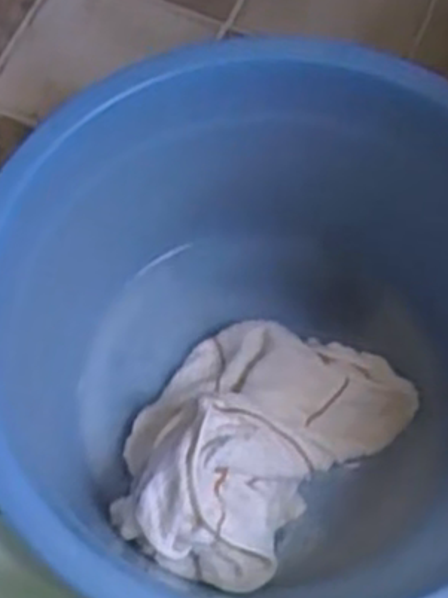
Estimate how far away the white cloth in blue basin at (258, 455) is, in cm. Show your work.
Endpoints: (354, 348), (159, 565)
Actual span ≈ 19.1 cm
Span in pixels = sqrt((354 - 159)^2 + (565 - 348)^2) = 292 px
Focal length ≈ 1020 px
Distance = focal length * actual span / span in pixels = 1020 * 19.1 / 292 = 66.7 cm
